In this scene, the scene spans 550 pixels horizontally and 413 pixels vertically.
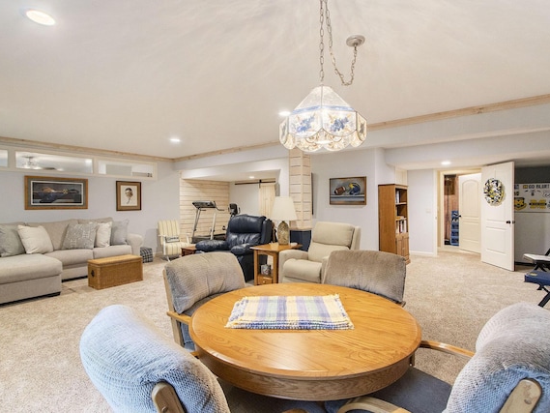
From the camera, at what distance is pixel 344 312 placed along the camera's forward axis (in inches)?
60.3

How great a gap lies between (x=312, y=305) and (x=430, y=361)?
1350 mm

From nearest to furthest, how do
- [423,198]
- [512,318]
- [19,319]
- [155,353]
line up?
[155,353], [512,318], [19,319], [423,198]

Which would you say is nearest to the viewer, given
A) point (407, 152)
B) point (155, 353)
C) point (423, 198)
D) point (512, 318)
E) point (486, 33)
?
point (155, 353)

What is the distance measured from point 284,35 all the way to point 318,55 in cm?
40

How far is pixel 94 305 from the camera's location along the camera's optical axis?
146 inches

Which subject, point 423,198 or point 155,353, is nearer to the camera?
point 155,353

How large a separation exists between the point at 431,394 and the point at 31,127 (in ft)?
18.1

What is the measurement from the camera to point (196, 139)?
215 inches

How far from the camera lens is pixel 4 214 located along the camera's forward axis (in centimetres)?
515

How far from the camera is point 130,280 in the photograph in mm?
4662

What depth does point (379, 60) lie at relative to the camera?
2466 millimetres

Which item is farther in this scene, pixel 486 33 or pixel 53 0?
pixel 486 33

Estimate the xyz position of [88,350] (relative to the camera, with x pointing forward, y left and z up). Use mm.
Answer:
(817, 493, -381)

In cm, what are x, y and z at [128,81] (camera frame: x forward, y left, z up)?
(284, 135, 114)

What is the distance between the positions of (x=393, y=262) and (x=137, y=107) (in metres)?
3.25

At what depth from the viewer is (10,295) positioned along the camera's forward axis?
368 cm

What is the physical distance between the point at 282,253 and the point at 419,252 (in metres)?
4.08

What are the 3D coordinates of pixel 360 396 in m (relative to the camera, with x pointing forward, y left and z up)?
(1.07, -0.30, -0.66)

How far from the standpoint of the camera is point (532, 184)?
5.85 meters

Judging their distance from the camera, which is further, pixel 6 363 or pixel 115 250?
pixel 115 250

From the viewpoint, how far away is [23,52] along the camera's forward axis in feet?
7.43

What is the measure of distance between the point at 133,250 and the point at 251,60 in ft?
15.2
